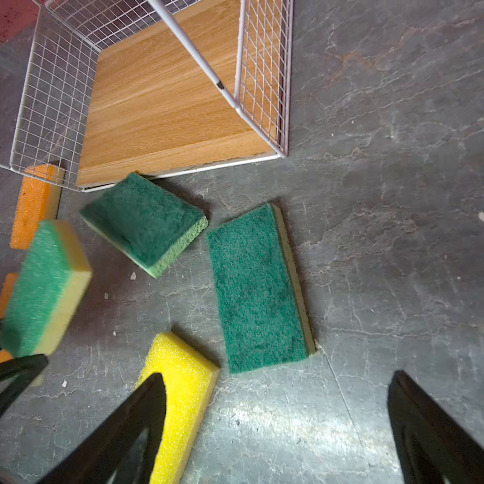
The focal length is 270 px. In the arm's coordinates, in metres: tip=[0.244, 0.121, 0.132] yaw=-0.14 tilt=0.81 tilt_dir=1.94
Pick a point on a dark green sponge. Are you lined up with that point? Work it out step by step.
Dark green sponge: pixel (263, 315)
Where the gripper would land if it went straight down: (346, 342)
Gap right in the image ≈ -0.059 m
Gap up in the image ≈ 0.018 m
Image right, in the arm's axes = (cos(yaw), sin(yaw)) = (cos(-0.14), sin(-0.14)) = (0.990, -0.140)
Image up, in the arm's axes = (-sin(yaw), cos(yaw)) = (0.140, 0.990)
Move = gap right · image right + gap up · image up = -0.059 · (0.990, -0.140) + 0.018 · (0.140, 0.990) = (-0.056, 0.026) m
Goal = tip + move = (0.244, 0.121) + (-0.056, 0.026) = (0.188, 0.147) m
Length of the move = √((-0.056)² + 0.026²) = 0.062 m
Lined up (within 0.02 m)? 0.062 ≥ 0.02, so no
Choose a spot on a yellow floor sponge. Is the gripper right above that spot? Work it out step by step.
Yellow floor sponge: pixel (190, 374)
Where the gripper would land if it went straight down: (346, 342)
Gap right in the image ≈ -0.130 m
Gap up in the image ≈ -0.029 m
Image right, in the arm's axes = (cos(yaw), sin(yaw)) = (cos(-0.14), sin(-0.14)) = (0.990, -0.140)
Image up, in the arm's axes = (-sin(yaw), cos(yaw)) = (0.140, 0.990)
Move = gap right · image right + gap up · image up = -0.130 · (0.990, -0.140) + (-0.029) · (0.140, 0.990) = (-0.133, -0.011) m
Goal = tip + move = (0.244, 0.121) + (-0.133, -0.011) = (0.111, 0.110) m
Length of the move = √((-0.133)² + (-0.011)²) = 0.133 m
Lined up (within 0.02 m)? 0.133 ≥ 0.02, so no
